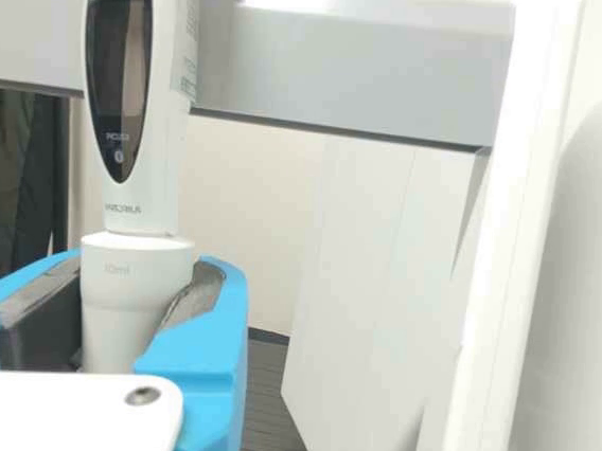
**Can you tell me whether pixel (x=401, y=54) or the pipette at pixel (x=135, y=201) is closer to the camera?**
The pipette at pixel (x=135, y=201)

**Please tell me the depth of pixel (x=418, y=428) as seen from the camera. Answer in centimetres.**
26.7 cm

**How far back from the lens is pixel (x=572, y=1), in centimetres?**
15.4 cm

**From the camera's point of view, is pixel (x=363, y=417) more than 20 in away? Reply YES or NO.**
NO

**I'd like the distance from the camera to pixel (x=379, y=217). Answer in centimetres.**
33.4 cm

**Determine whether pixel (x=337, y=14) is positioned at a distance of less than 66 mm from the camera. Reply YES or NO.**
NO

